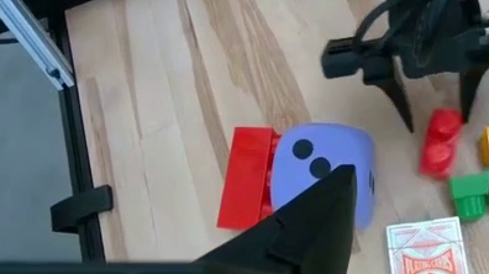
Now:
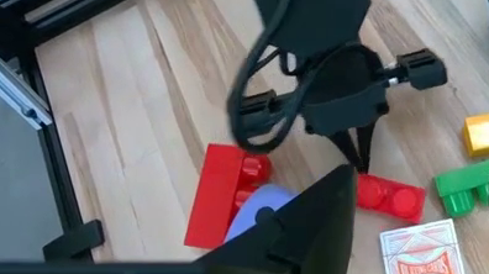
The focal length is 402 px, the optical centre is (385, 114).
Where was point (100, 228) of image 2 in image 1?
[110, 194]
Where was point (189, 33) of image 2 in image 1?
[220, 14]
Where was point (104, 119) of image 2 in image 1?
[126, 87]
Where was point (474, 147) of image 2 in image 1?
out of view
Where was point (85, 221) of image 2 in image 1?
[96, 185]
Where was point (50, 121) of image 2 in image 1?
[72, 83]
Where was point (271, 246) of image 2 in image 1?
on the gripper
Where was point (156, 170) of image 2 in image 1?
[172, 143]
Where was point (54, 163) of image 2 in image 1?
[71, 124]
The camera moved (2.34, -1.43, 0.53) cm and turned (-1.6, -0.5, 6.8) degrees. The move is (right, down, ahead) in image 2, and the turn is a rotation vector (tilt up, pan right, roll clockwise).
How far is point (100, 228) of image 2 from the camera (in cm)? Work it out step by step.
Match in image 1: (110, 194)
Lens distortion: small
Corrected for the turn = (110, 194) rotated by (1.6, 0.5, -6.8) degrees = (127, 213)
Shift in x = 127 - 100 = 27 px
Pixels from centre = 127 - 385 = -258 px
Depth = (focal length * move right - pixels from centre * move ahead) / shift = (402 * 2.34 - (-258) * 0.53) / 27 = (940.68 - (-136.74)) / 27 = 1077.42 / 27 = 39.9 cm
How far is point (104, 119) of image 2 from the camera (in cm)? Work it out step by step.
Match in image 1: (126, 87)
Lens distortion: small
Corrected for the turn = (126, 87) rotated by (1.6, 0.5, -6.8) degrees = (129, 106)
Shift in x = 129 - 104 = 25 px
Pixels from centre = 129 - 385 = -256 px
Depth = (focal length * move right - pixels from centre * move ahead) / shift = (402 * 2.34 - (-256) * 0.53) / 25 = (940.68 - (-135.68)) / 25 = 1076.36 / 25 = 43.1 cm
